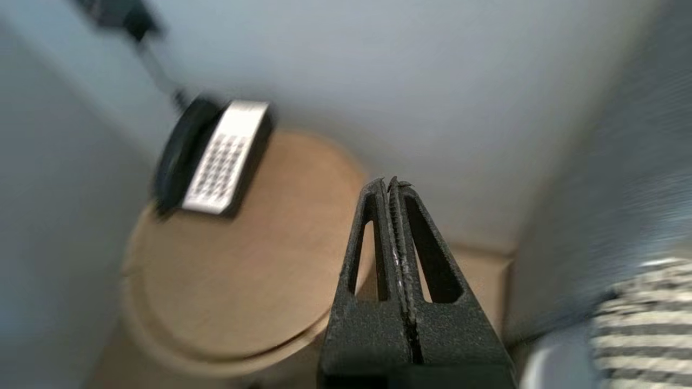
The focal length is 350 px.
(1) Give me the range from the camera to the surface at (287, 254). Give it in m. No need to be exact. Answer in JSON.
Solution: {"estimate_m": 0.52}
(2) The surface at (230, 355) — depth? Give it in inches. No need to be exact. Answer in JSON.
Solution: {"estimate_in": 18}
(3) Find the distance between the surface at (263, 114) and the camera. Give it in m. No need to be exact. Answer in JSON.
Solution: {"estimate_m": 0.62}
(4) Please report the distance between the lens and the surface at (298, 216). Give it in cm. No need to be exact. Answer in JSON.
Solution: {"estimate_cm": 55}
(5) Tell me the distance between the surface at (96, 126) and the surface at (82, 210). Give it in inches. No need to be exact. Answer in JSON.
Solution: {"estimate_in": 9}
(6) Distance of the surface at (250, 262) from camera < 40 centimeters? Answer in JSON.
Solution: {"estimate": false}
